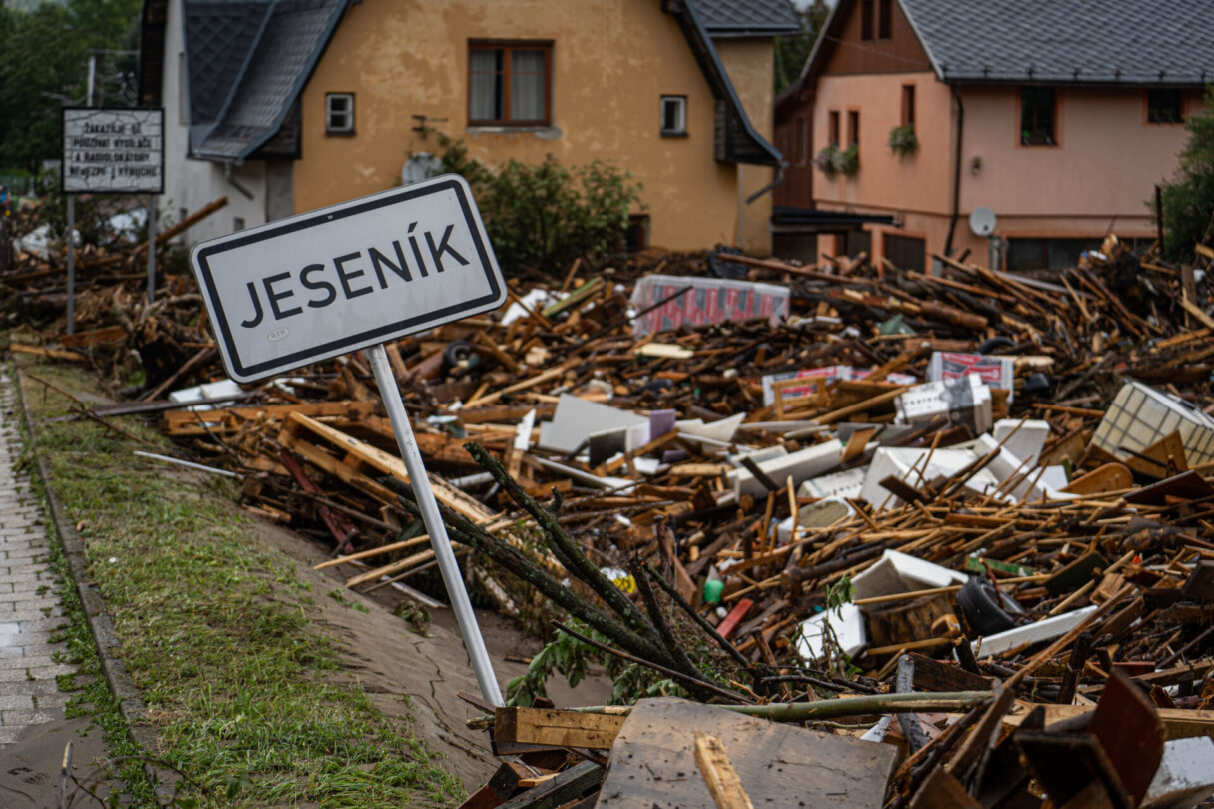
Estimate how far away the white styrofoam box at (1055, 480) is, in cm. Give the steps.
Edges: (1039, 478), (1067, 478)
Physical size ≈ 21.1 cm
Size in the image = 1067 − 1039 = 28 px
Focal length ≈ 1260 px
Distance = focal length × physical size / size in the image = 1260 × 21.1 / 28 = 949.5 cm
